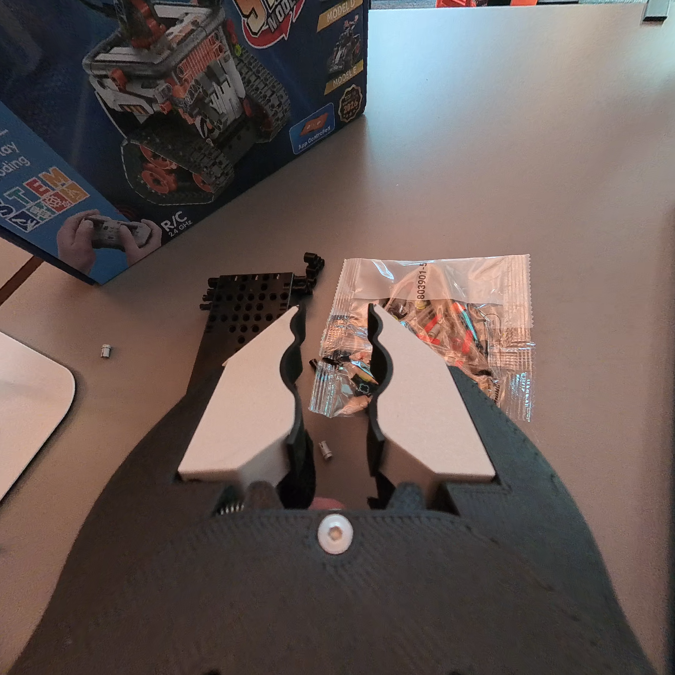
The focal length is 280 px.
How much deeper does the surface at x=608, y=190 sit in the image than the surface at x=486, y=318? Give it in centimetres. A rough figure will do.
3 cm
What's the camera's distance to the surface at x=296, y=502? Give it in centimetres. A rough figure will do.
16 cm
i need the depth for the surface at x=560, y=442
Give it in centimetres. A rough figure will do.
15 cm
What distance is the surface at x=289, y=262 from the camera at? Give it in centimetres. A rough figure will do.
23 cm
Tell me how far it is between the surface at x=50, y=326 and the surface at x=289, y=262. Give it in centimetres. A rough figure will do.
21 cm
